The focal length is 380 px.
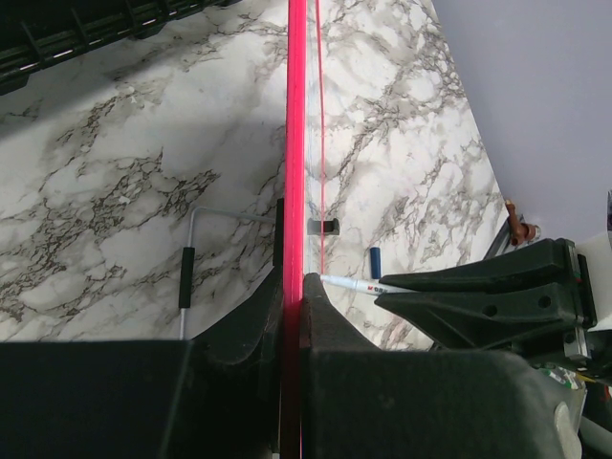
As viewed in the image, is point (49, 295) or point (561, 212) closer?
point (49, 295)

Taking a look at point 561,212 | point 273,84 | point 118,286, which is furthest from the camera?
point 561,212

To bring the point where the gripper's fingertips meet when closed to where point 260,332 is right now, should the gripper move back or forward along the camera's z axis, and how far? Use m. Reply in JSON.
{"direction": "back", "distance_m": 0.064}

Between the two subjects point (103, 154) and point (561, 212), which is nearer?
point (103, 154)

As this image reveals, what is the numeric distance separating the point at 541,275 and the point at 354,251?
0.833ft

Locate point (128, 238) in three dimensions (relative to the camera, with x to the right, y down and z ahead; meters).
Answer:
(-0.147, 0.004, 0.304)

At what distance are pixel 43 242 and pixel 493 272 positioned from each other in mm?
319

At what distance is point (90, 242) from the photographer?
0.938ft

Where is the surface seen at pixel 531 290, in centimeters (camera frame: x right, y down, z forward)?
(13.9, 3.5, 23.2)

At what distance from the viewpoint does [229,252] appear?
36.2cm

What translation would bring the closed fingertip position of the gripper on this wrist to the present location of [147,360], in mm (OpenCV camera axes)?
(-8, -8, -116)

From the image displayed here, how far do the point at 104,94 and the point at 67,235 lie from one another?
119mm

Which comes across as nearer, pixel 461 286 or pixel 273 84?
pixel 461 286

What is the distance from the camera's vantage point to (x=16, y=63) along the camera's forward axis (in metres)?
0.18

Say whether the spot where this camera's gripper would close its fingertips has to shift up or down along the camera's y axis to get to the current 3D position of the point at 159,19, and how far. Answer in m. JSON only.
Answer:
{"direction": "up", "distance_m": 0.150}

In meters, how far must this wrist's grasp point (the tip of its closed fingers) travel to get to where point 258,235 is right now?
0.24

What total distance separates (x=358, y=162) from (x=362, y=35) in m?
0.19

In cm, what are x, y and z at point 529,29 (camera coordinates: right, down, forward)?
(37.2, -34.5, 62.4)

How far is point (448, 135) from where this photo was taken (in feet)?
2.15

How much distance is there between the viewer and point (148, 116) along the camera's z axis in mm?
323

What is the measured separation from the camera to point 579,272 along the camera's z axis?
0.23 meters

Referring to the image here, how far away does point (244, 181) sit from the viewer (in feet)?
1.25

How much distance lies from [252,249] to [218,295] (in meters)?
0.06

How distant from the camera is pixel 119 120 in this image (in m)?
0.31

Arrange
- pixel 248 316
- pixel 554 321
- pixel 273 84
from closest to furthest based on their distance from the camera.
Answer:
pixel 248 316
pixel 554 321
pixel 273 84

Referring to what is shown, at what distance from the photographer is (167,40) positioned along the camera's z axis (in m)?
0.34

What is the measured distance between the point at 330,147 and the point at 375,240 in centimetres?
13.7
